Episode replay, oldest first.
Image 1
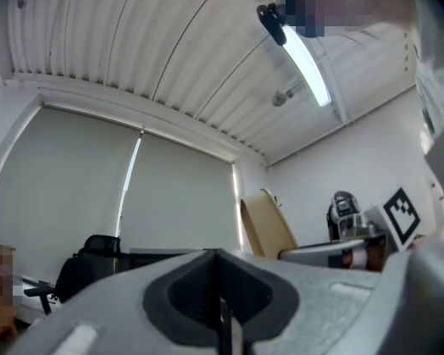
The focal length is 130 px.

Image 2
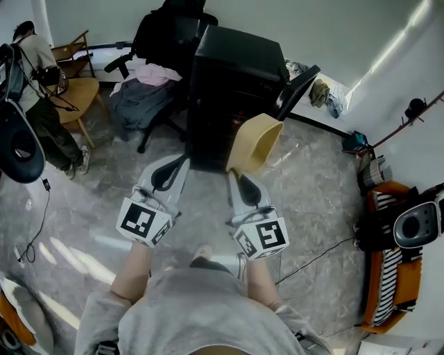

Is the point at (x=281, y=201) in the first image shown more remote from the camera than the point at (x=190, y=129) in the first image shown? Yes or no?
yes
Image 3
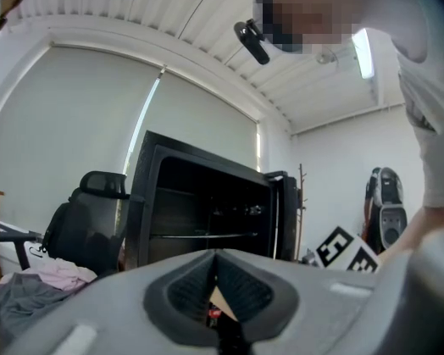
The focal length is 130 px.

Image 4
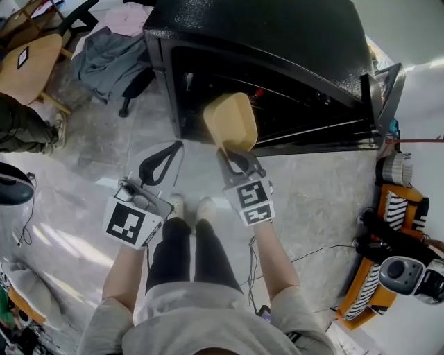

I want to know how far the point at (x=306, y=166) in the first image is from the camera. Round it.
about 8 feet
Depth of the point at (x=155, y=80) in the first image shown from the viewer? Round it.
about 4 feet
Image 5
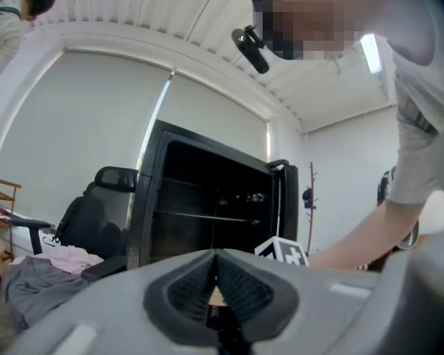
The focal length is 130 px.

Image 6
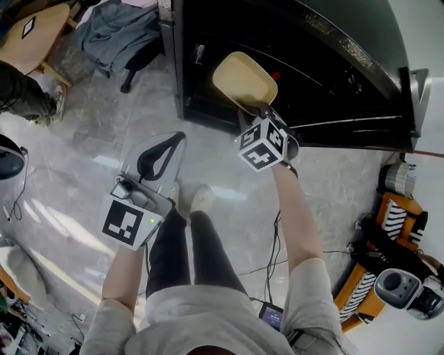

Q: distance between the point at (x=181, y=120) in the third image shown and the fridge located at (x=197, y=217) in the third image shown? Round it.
about 4 feet
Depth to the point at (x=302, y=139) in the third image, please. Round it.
about 8 feet
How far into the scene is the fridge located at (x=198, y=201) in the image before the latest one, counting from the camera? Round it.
about 2 feet
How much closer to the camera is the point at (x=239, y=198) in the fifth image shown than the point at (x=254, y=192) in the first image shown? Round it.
6 feet
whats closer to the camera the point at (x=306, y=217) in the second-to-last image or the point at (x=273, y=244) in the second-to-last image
the point at (x=273, y=244) in the second-to-last image
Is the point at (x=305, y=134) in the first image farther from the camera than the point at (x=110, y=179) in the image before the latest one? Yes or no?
yes
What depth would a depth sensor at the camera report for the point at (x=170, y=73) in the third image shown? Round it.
about 4 feet
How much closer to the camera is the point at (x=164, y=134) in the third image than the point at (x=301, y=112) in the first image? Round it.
2 feet
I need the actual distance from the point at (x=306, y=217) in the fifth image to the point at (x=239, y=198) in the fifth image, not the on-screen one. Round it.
about 8 feet
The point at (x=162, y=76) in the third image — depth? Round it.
about 4 feet
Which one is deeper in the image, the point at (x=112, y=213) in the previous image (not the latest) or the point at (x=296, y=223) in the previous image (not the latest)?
the point at (x=112, y=213) in the previous image (not the latest)
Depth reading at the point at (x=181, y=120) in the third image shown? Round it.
about 4 feet
